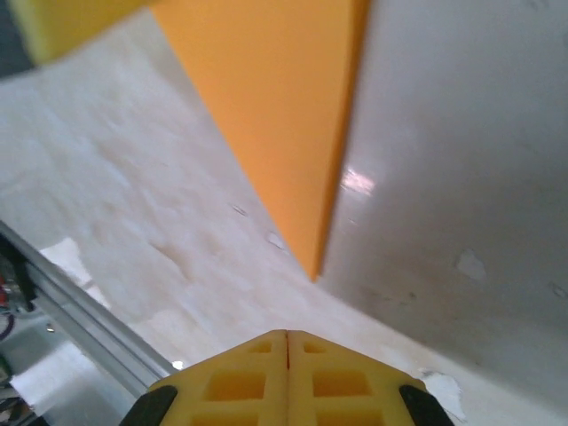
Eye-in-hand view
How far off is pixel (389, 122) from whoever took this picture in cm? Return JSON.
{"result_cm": 7.6}
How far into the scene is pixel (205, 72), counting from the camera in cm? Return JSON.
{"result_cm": 9.8}
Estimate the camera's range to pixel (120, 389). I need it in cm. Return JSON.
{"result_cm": 27.8}
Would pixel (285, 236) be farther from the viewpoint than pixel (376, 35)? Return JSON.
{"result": true}
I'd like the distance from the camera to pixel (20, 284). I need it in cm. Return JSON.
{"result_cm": 29.8}
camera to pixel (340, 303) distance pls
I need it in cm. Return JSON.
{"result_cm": 10.5}
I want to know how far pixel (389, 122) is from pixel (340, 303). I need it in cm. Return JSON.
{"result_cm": 5.6}
